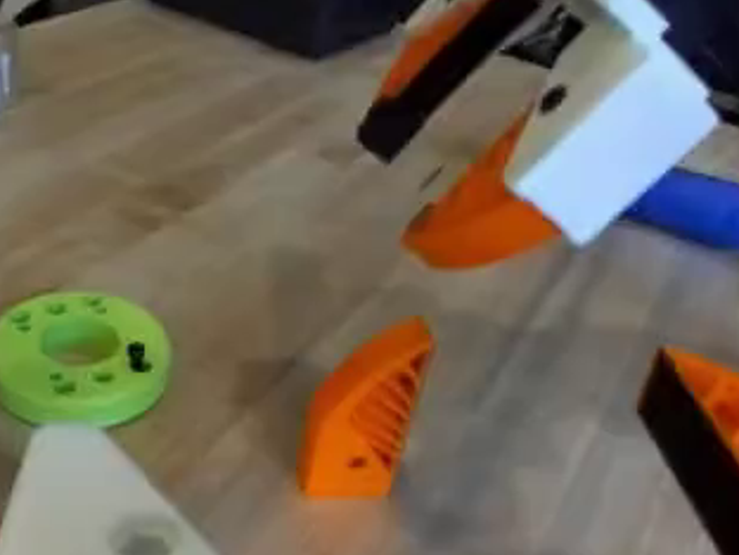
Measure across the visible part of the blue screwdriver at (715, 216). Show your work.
Physical span: about 4.6 cm
Opposite edges: (708, 245), (724, 181)
Span in pixels = sqrt((724 - 708)^2 + (245 - 181)^2) = 66 px
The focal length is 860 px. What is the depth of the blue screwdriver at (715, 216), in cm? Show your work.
Depth = focal length * physical span / span in pixels = 860 * 4.6 / 66 = 59.9 cm
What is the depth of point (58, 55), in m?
0.774
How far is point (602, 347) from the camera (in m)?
0.505
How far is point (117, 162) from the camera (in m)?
0.621
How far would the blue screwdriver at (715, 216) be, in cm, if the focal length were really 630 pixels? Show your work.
Depth = focal length * physical span / span in pixels = 630 * 4.6 / 66 = 43.9 cm
